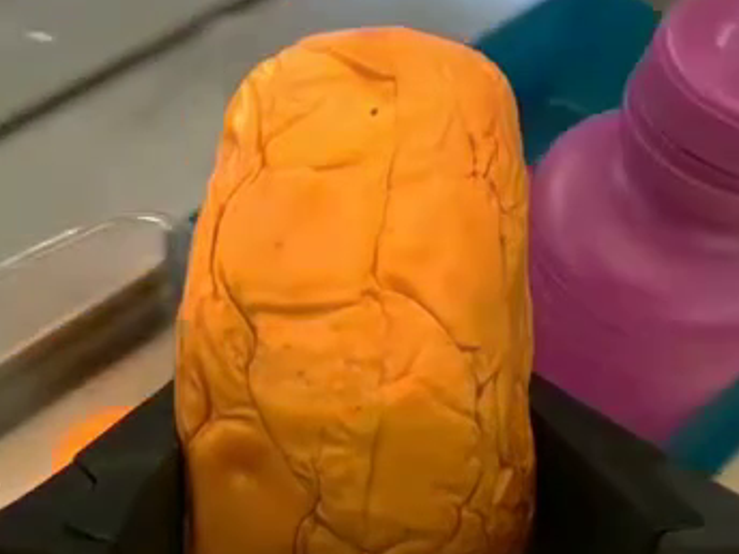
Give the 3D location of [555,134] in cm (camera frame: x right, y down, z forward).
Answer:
(9.8, -7.7, 39.6)

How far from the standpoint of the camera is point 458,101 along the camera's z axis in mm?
88

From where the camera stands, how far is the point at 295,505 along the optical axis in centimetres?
7.5

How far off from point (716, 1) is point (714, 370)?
0.082 metres

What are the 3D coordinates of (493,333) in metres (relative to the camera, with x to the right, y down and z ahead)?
(0.014, 0.007, 0.082)

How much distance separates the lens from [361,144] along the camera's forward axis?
83mm

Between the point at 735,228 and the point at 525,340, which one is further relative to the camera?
the point at 735,228

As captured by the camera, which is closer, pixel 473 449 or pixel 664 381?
pixel 473 449

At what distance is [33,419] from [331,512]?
259 millimetres

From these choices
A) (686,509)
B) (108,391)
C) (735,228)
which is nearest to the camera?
(686,509)

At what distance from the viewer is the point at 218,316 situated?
0.079m

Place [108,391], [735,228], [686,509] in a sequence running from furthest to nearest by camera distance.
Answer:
[108,391]
[735,228]
[686,509]

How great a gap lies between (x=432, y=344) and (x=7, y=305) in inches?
11.89

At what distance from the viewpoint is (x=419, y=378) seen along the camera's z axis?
75 millimetres

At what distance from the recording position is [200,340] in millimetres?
80

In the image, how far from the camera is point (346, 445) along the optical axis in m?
0.074

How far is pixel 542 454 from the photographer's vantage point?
0.089m

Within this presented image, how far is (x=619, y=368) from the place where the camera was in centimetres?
17.5

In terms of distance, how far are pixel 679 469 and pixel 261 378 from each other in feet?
0.148

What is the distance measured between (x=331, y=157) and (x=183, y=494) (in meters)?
0.044

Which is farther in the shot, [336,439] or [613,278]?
[613,278]

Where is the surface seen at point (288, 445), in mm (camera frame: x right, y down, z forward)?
(-9, 18, 75)
